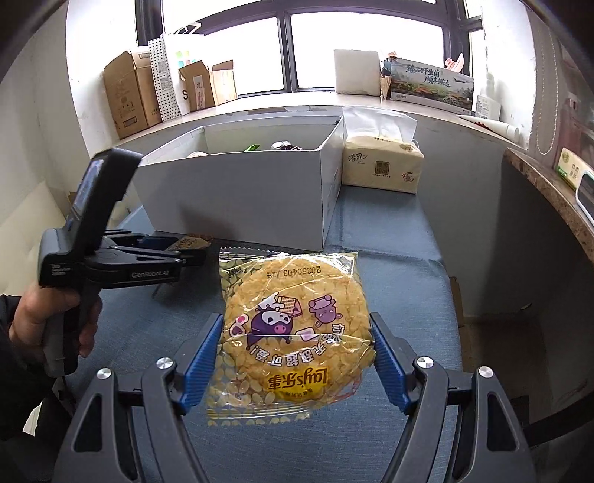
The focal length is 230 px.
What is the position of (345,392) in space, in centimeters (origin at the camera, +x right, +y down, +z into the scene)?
(2.4, 6.2, 9.0)

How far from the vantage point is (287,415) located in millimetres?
84

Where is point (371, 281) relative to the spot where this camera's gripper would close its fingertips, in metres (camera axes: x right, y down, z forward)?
(0.081, -0.012, 0.099)

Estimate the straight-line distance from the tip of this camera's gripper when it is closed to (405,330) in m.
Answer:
0.120

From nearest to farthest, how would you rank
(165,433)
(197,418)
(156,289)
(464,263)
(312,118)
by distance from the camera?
1. (165,433)
2. (197,418)
3. (156,289)
4. (312,118)
5. (464,263)

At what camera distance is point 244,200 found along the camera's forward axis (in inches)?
9.52

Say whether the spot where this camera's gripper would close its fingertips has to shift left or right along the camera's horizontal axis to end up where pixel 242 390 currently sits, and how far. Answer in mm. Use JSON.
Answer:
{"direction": "left", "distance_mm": 24}

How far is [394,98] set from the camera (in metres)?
0.546

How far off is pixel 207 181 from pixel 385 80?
2.127ft

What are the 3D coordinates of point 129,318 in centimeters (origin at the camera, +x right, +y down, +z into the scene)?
(-19.5, 7.3, 21.4)

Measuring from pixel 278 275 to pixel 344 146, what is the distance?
0.967 ft

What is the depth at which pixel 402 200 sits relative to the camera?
33.3cm

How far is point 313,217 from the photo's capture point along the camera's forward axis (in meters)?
0.234

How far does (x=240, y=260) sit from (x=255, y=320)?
0.041m

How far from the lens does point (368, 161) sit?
0.332m

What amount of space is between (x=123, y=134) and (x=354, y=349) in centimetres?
115.8

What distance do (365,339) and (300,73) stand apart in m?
1.087

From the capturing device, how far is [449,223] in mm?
490

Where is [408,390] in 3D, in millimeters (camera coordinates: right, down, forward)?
(41, 47, 63)

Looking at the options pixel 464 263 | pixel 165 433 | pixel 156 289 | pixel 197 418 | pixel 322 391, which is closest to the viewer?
pixel 165 433

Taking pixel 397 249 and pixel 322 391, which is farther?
pixel 397 249

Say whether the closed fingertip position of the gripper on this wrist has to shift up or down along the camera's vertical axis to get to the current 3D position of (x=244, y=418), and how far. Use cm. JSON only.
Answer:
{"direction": "down", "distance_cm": 3.7}

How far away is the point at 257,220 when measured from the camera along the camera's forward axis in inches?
10.13

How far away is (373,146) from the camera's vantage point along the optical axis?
0.319 metres

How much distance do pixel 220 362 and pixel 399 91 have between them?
2.662 ft

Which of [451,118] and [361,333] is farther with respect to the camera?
[451,118]

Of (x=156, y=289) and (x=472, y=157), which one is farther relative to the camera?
(x=472, y=157)
